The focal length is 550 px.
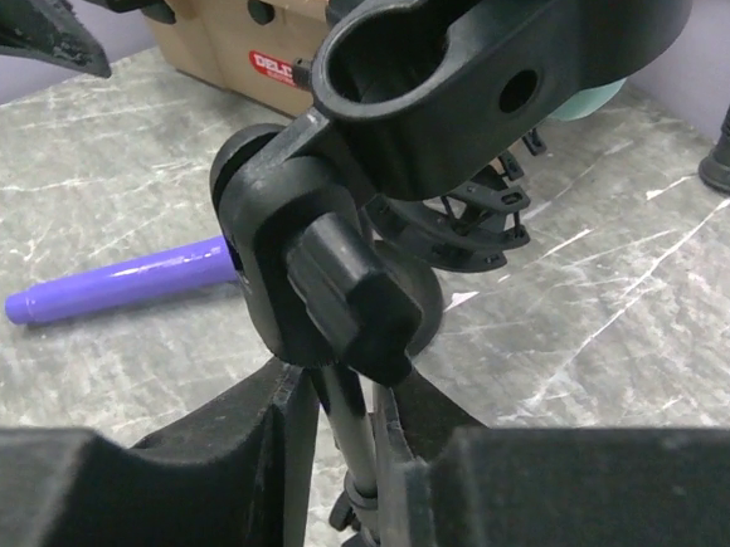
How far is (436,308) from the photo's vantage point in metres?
0.405

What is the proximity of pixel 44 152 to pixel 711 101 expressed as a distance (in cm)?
65.0

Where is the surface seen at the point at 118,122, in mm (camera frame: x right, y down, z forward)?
(-267, -164, 589)

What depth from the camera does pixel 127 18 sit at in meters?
0.676

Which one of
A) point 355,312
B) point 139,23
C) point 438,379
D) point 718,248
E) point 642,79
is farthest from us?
point 139,23

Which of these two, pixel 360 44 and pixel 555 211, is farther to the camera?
pixel 555 211

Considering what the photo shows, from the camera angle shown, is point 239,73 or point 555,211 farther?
point 239,73

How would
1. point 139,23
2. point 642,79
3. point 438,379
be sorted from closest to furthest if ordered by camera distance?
point 438,379 → point 642,79 → point 139,23

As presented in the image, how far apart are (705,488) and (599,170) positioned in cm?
49.8

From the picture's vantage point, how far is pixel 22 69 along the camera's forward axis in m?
0.659

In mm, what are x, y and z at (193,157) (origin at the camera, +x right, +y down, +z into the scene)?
(-171, -115, 543)

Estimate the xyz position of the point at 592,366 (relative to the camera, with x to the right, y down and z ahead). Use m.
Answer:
(0.157, 0.065, 0.377)

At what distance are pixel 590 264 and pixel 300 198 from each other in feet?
1.310

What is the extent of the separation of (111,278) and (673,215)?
0.455 metres

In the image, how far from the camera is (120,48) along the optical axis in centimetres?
68.9

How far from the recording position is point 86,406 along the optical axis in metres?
0.398

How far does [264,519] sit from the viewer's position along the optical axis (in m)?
0.068

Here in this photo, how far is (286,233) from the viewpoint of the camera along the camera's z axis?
2.95 inches

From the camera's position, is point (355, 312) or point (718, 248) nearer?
point (355, 312)

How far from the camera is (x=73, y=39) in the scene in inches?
6.53

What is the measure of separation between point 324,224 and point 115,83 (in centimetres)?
66.5

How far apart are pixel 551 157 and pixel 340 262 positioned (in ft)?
1.545

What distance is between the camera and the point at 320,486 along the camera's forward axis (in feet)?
1.144
